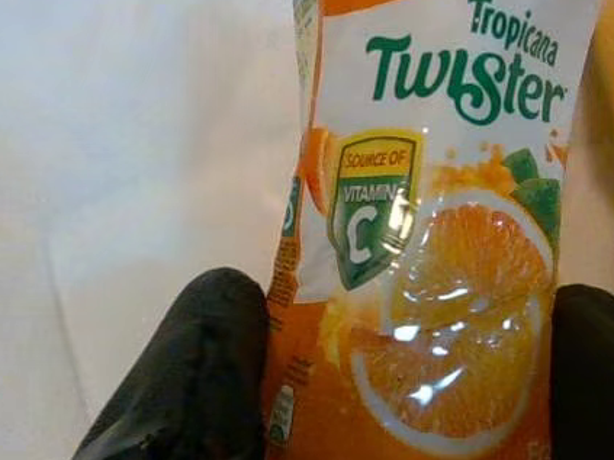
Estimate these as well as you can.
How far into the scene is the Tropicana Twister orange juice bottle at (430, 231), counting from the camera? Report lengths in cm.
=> about 7.5 centimeters
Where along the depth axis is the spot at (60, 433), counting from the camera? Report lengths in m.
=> about 0.121 meters
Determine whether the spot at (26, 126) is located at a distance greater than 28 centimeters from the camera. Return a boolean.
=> false
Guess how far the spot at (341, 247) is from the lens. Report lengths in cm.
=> about 7.8 centimeters
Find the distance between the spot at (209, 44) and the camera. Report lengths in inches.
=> about 5.5 inches
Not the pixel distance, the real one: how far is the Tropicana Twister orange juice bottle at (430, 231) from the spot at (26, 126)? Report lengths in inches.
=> about 4.1 inches
